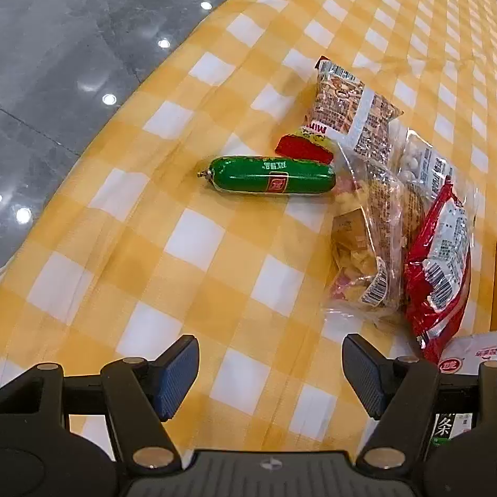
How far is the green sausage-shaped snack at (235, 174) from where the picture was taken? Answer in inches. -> 8.9 in
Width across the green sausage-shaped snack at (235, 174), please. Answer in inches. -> 0.9 in
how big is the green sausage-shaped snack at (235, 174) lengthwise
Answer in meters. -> 0.086 m
